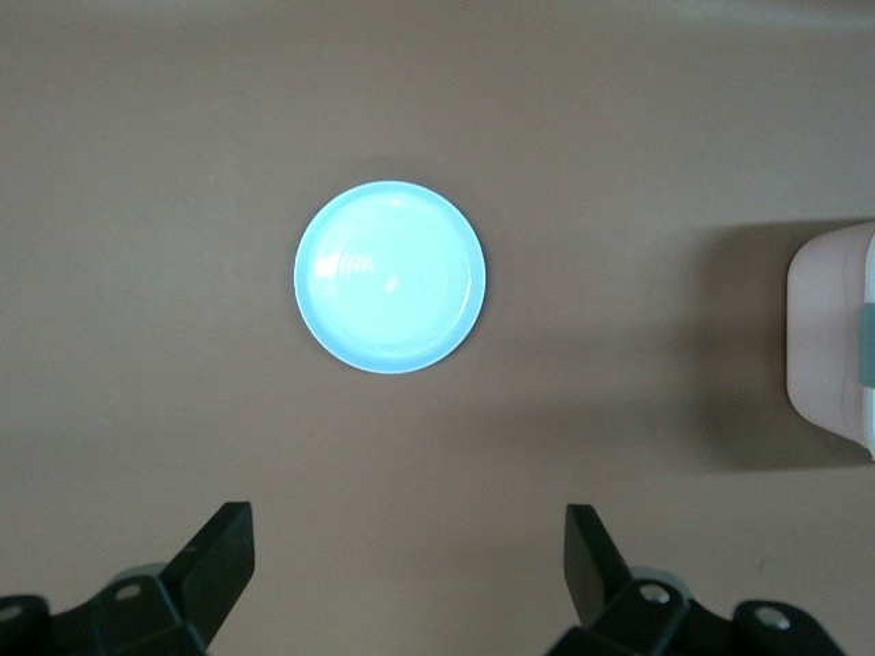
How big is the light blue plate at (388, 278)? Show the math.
Physical size ≈ 18.8 cm
Opposite edges: (390, 181), (390, 373)
Size in the image = 373 - 181 = 192 px
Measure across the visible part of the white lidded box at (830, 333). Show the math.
Physical size ≈ 18.4 cm
Opposite edges: (830, 233), (830, 431)
Size in the image = 431 - 233 = 198 px
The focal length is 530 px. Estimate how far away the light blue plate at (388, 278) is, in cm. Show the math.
Distance from the camera = focal length · physical size / size in the image = 530 · 18.8 / 192 = 51.9 cm
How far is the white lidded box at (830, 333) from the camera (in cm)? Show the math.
Distance from the camera = focal length · physical size / size in the image = 530 · 18.4 / 198 = 49.3 cm
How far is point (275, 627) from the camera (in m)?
0.557
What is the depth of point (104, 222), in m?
0.523
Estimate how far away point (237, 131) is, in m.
0.519
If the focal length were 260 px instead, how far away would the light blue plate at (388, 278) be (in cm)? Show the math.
Distance from the camera = focal length · physical size / size in the image = 260 · 18.8 / 192 = 25.5 cm
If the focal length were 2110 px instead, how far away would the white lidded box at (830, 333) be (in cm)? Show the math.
Distance from the camera = focal length · physical size / size in the image = 2110 · 18.4 / 198 = 196.1 cm
